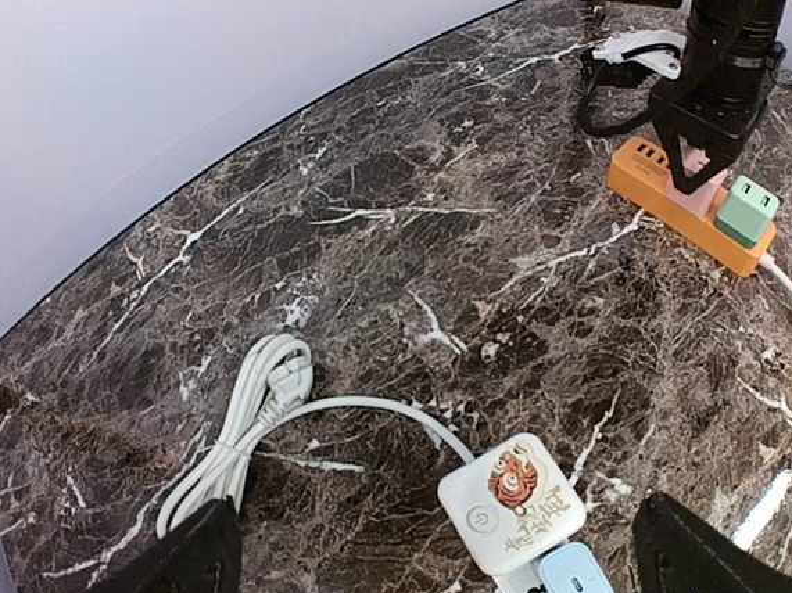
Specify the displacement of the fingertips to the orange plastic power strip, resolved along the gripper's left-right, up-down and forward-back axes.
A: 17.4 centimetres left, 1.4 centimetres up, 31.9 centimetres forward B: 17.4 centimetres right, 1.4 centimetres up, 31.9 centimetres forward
B

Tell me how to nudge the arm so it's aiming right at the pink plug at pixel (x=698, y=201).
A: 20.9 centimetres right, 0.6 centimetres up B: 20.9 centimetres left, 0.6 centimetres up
A

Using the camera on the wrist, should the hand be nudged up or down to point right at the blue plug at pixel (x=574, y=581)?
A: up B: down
B

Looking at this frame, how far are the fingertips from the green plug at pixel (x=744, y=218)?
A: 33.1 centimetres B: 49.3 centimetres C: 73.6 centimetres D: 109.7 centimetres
A

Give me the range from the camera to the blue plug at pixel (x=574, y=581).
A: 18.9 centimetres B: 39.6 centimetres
A

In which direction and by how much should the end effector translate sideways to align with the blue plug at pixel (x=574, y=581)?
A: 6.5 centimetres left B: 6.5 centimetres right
B

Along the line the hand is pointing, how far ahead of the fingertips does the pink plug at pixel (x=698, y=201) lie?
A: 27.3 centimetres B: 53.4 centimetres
A

